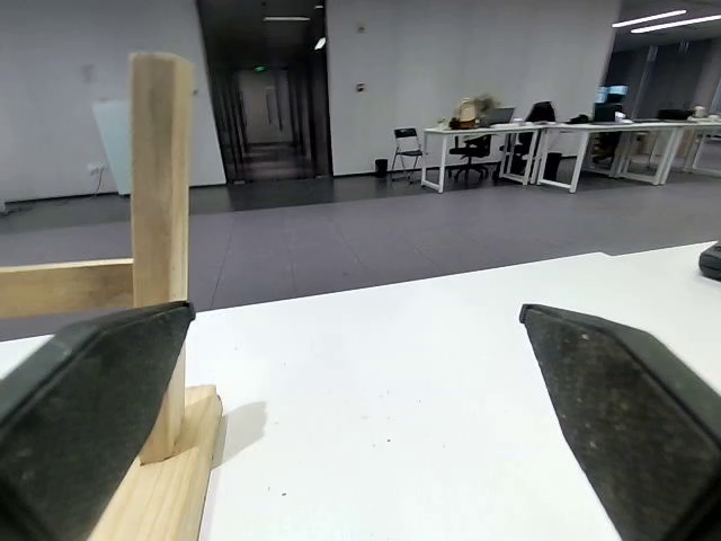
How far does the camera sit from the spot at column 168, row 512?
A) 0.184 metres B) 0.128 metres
A
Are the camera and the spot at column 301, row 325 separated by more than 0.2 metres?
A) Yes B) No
A
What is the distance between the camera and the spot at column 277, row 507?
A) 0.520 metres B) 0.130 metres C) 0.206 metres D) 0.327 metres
C
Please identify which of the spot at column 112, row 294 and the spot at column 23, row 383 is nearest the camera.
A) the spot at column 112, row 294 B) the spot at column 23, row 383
B
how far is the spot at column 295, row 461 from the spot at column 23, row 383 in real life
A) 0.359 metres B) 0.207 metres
B
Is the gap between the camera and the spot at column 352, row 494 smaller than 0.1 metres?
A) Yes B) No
B
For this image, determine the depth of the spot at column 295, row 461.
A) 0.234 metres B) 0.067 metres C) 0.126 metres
A
